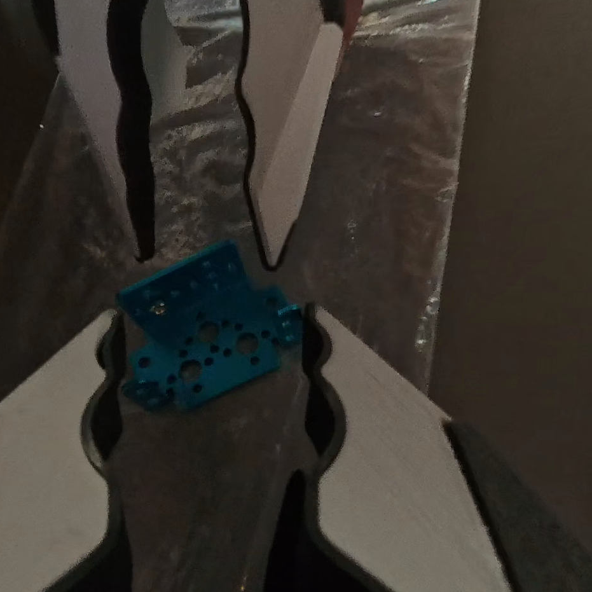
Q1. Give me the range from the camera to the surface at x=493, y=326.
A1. The depth of the surface at x=493, y=326 is 6.5 in.

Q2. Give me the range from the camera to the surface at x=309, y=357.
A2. The depth of the surface at x=309, y=357 is 5.1 in.

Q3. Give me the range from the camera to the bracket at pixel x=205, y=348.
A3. The depth of the bracket at pixel x=205, y=348 is 6.6 in.

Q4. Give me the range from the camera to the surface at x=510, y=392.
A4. The depth of the surface at x=510, y=392 is 6.1 in.

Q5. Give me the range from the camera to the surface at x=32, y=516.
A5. The depth of the surface at x=32, y=516 is 2.6 in.

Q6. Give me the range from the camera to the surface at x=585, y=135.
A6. The depth of the surface at x=585, y=135 is 7.6 in.

